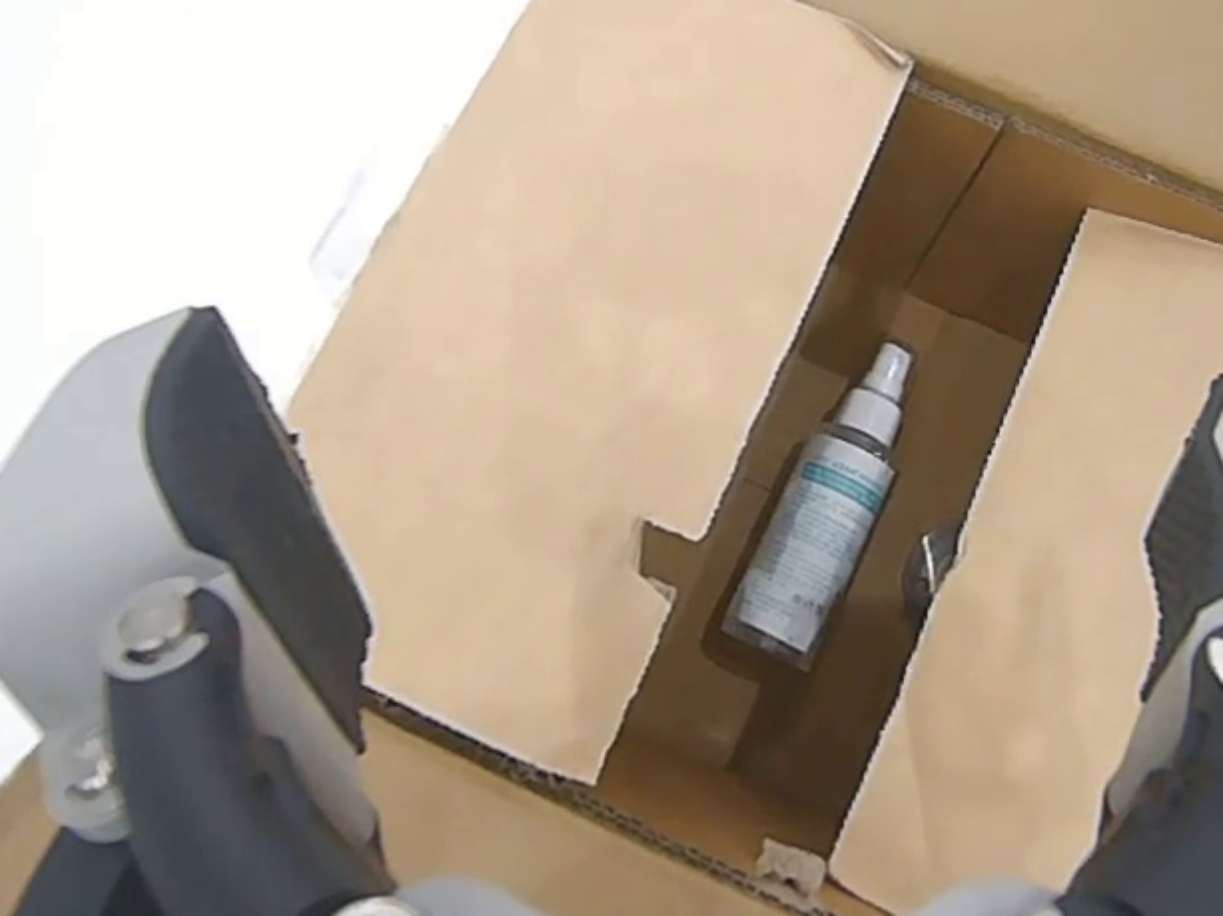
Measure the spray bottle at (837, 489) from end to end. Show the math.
Real size ≈ 13.5 cm
Edge pixels: (762, 650), (904, 348)
Size in the image = √((904 − 762)² + (650 − 348)²) = 334 px
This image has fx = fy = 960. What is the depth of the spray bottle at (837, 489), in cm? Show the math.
Distance = focal length × real size ÷ size in the image = 960 × 13.5 ÷ 334 = 38.8 cm
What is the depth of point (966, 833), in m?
0.256
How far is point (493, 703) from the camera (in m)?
0.237
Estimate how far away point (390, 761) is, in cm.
22.5
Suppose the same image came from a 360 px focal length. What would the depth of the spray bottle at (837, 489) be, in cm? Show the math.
Distance = focal length × real size ÷ size in the image = 360 × 13.5 ÷ 334 = 14.6 cm
